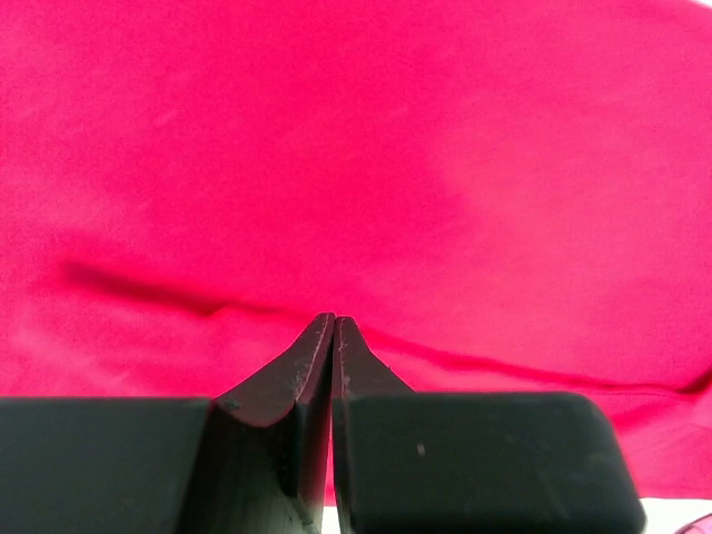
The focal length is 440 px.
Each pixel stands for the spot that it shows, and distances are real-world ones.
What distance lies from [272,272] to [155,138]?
0.237 ft

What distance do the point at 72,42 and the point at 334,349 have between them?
0.132m

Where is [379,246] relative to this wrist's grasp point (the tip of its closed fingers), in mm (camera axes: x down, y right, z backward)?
(-30, 19, -53)

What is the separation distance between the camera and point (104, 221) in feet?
0.564

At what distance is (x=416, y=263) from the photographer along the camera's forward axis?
0.692 feet

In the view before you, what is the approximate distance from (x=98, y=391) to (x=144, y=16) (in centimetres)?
17.2

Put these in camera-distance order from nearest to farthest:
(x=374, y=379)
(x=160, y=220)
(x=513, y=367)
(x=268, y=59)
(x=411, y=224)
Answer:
1. (x=374, y=379)
2. (x=268, y=59)
3. (x=160, y=220)
4. (x=411, y=224)
5. (x=513, y=367)

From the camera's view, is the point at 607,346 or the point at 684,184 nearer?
the point at 684,184

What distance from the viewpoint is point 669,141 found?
20.2cm

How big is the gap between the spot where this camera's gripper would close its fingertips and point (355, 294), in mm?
65

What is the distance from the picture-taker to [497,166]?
7.58 inches

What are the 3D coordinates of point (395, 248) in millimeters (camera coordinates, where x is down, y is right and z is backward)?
(-12, 21, -204)

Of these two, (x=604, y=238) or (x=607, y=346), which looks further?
(x=607, y=346)

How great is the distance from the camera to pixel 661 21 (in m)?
0.174

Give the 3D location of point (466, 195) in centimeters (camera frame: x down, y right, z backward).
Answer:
(-3.6, 5.2, -19.7)

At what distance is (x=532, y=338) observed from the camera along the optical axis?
0.834 ft

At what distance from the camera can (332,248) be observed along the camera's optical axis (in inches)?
7.79

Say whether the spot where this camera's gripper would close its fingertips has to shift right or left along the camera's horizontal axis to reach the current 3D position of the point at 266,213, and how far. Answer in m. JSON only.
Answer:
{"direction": "left", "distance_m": 0.030}

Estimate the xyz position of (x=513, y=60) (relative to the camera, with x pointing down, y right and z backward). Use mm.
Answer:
(-85, 64, -171)

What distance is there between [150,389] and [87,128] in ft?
0.427

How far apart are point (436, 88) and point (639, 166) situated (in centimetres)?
11.3

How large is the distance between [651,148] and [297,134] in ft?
0.545

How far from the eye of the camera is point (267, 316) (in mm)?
210

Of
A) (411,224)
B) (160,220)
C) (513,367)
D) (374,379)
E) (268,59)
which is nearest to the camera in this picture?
(374,379)

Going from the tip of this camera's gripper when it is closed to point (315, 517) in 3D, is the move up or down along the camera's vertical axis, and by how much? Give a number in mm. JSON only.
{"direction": "down", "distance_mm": 31}

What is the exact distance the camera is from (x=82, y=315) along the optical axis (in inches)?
7.52

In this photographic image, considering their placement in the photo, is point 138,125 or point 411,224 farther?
point 411,224
